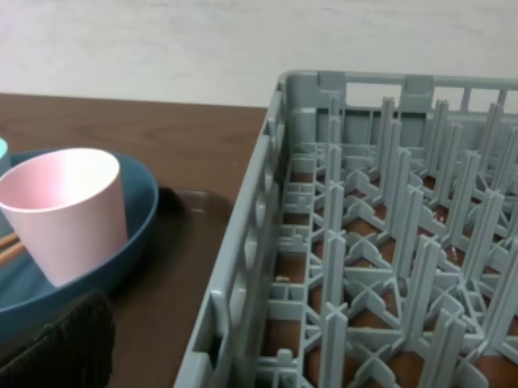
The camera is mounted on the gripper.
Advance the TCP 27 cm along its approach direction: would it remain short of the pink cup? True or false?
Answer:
false
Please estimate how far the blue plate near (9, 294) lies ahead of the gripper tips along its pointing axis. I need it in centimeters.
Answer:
around 16.5 cm
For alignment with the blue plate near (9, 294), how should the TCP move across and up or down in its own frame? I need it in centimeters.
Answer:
left: 21.9 cm; down: 13.6 cm
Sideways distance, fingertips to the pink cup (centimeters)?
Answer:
left: 14.7 cm
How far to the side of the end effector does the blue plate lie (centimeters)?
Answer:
left: 21.9 cm
